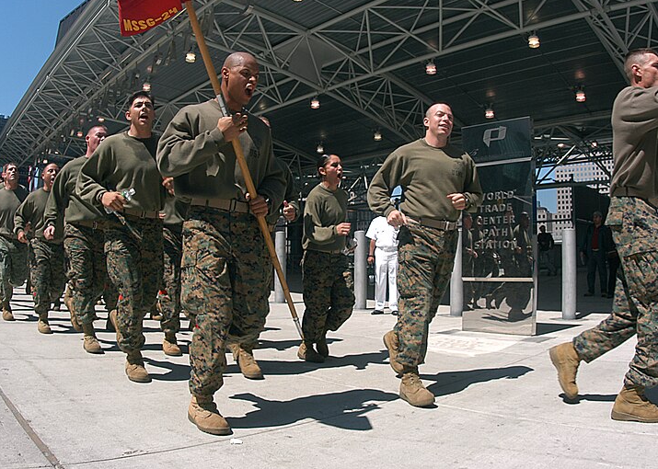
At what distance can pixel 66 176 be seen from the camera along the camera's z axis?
5.94m

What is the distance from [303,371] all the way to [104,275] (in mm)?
2167

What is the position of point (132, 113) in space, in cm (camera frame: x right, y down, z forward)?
(-153, -95, 453)

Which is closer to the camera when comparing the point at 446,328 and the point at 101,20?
the point at 446,328

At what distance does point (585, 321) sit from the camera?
8.15 meters

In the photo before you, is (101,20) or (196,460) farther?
(101,20)

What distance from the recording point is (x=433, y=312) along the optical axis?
157 inches

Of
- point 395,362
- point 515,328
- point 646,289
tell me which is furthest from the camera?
point 515,328

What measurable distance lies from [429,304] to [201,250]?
1625 millimetres

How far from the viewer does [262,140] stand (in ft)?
11.1

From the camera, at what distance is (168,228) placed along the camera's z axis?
6.09m

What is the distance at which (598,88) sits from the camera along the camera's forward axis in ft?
59.2

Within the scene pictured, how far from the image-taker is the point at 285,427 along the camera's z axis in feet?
10.3

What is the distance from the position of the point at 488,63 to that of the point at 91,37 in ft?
38.3

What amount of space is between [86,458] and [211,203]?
52.8 inches

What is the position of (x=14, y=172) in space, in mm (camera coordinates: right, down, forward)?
(-4621, -913, 8536)

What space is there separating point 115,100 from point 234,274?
17.9 meters

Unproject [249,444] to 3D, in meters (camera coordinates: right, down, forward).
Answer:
(-0.38, 1.01, 2.81)

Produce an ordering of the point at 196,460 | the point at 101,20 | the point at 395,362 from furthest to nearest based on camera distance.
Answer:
the point at 101,20, the point at 395,362, the point at 196,460

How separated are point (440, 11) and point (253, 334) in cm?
1214

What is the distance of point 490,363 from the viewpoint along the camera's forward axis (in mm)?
5087

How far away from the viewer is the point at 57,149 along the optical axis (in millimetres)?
26722

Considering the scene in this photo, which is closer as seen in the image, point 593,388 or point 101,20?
point 593,388
